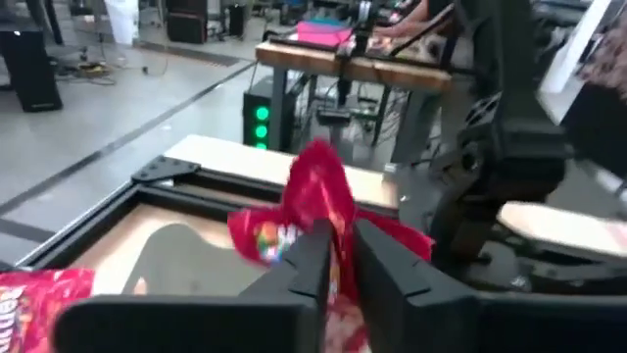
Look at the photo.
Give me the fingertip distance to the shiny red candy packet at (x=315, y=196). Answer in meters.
Estimated at 0.016 meters.
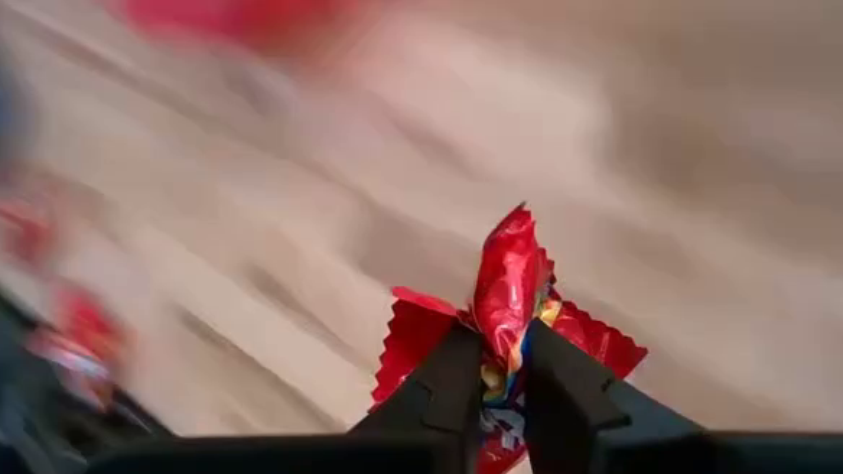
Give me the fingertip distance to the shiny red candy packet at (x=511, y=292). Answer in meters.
Estimated at 0.022 meters.
